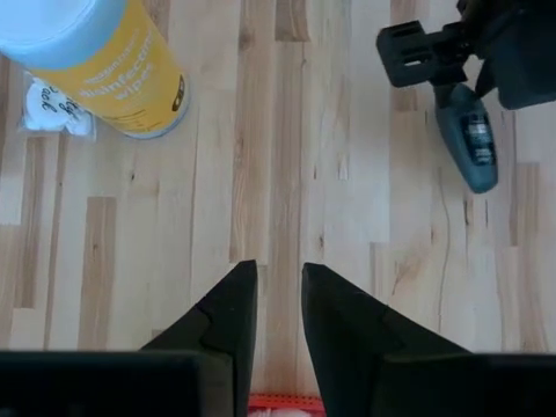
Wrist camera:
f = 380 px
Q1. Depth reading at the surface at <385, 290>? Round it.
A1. 0.42 m.

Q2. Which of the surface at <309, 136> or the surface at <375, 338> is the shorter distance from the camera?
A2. The surface at <375, 338>.

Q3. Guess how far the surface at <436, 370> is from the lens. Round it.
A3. 0.05 m.

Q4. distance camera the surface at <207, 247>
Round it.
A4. 0.43 m.

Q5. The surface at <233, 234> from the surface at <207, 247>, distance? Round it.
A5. 0.03 m.

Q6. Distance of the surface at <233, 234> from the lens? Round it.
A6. 0.43 m.

